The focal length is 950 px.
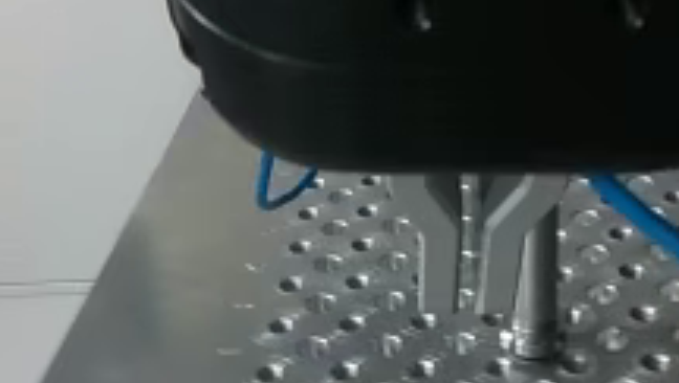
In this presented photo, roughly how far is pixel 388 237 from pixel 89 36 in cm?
101.1

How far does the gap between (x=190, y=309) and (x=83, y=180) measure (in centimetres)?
112.2

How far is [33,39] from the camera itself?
4.079ft

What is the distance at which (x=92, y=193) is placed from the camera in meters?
1.371

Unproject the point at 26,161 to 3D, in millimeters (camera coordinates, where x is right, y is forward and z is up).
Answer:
(-429, 1350, 40)

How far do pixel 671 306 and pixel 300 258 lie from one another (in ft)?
0.365

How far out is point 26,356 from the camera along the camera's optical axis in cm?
137.6

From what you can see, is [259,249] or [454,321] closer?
[454,321]

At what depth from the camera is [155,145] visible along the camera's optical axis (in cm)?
131.8

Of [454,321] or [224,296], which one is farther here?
[224,296]

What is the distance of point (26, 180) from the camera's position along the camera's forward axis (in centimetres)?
136.5

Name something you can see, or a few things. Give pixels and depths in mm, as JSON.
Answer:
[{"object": "short upright post", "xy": [535, 293], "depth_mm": 236}]

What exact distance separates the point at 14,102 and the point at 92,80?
0.379ft

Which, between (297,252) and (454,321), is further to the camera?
(297,252)

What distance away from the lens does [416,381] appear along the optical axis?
24.2cm

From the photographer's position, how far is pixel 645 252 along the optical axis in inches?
10.97

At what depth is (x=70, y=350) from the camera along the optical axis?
0.270m

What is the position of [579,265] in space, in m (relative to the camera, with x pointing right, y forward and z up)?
(0.071, 0.276, -0.022)
